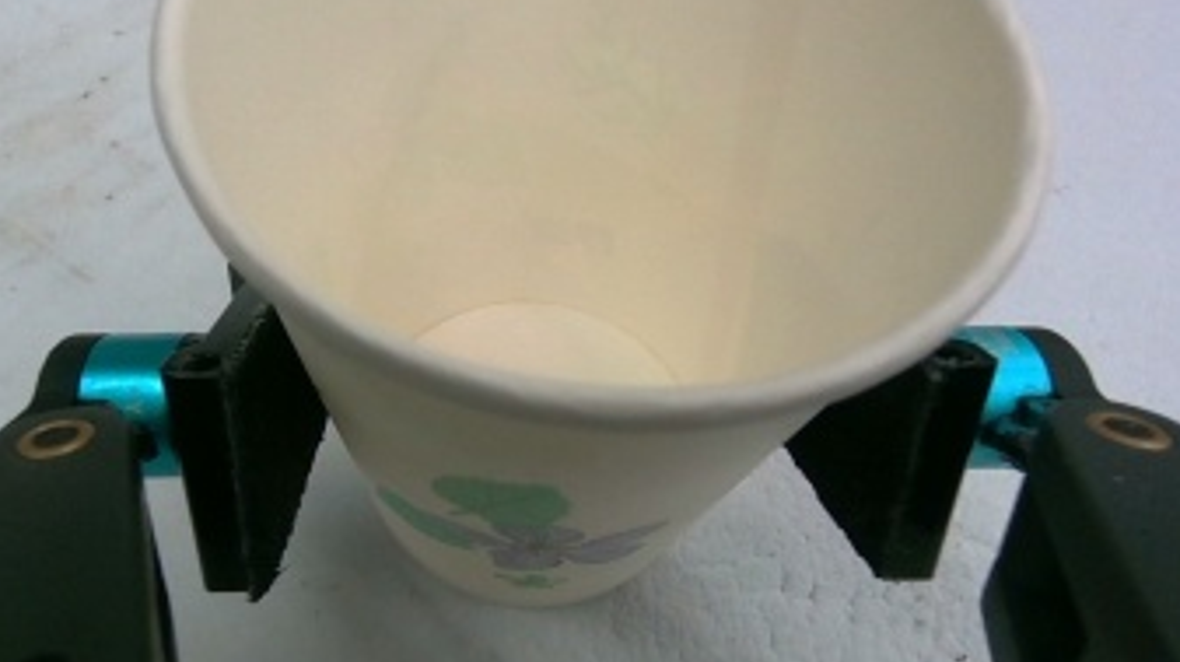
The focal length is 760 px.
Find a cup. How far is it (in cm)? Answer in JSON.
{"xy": [611, 155], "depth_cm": 9.9}
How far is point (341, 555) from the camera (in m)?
0.114
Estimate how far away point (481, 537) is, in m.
0.072
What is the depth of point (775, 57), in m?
0.081
